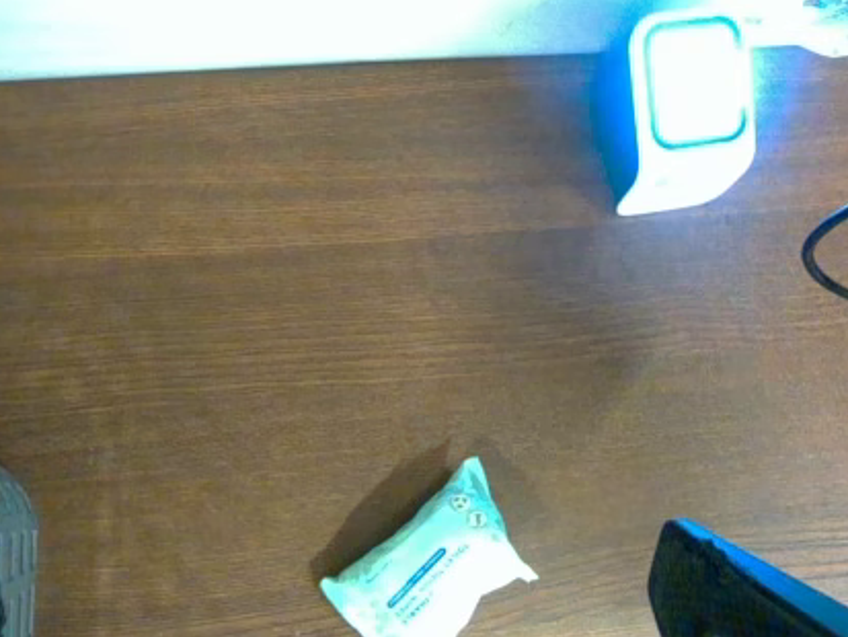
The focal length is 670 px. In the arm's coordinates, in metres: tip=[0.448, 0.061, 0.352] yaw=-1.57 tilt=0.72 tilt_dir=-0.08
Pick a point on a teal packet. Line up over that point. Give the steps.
Teal packet: pixel (405, 594)
Going straight down, the gripper lands at: (287, 517)
Error right in the picture ~ 0.075 m
Error up in the picture ~ -0.046 m
Picture right, in the arm's axes = (cos(yaw), sin(yaw)) = (cos(-1.57), sin(-1.57)) = (0.001, -1.000)
Picture up, in the arm's axes = (-sin(yaw), cos(yaw)) = (1.000, 0.001)
Move = error right * picture right + error up * picture up = 0.075 * (0.001, -1.000) + (-0.046) * (1.000, 0.001) = (-0.046, -0.075) m
Goal = tip + move = (0.448, 0.061) + (-0.046, -0.075) = (0.402, -0.014) m
Distance to move = sqrt((-0.046)**2 + (-0.075)**2) = 0.088 m
Lined up before moving (within 0.02 m)? 0.088 >= 0.02, so no
